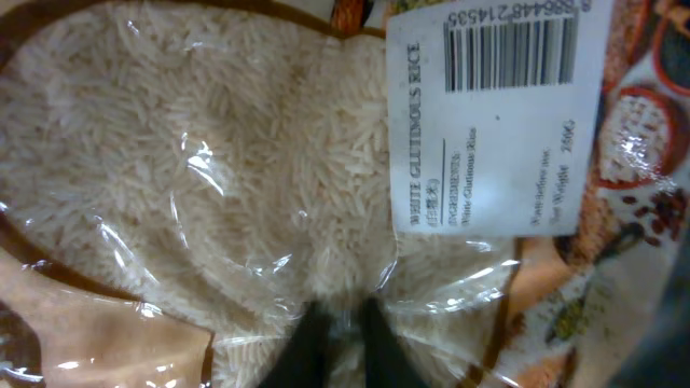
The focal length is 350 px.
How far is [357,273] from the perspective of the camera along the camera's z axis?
87mm

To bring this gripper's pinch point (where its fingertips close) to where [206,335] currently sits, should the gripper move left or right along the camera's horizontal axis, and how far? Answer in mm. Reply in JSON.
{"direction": "left", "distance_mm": 37}

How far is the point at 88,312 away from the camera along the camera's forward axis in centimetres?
9.4

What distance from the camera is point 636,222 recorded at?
0.270 feet

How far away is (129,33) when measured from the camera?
75mm

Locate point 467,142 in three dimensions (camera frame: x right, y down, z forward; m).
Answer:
(0.027, -0.012, 0.079)

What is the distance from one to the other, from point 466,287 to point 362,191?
36 mm

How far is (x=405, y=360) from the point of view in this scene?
0.214 ft

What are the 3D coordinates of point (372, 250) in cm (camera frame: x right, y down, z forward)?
(0.7, 1.4, 8.7)

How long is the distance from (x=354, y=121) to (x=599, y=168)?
0.057 meters

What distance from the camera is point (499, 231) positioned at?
83mm

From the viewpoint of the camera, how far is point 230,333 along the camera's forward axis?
3.69 inches

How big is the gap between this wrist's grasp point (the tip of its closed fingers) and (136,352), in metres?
0.059

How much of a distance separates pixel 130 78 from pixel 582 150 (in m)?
0.103

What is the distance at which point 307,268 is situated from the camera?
8.8 cm

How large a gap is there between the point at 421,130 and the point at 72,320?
0.346ft

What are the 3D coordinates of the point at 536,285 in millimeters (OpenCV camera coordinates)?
(48, 23, 87)

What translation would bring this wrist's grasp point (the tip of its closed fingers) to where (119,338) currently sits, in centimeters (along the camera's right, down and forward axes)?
(-6.2, 0.7, 0.1)

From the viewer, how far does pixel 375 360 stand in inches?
2.58

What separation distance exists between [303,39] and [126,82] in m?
0.041
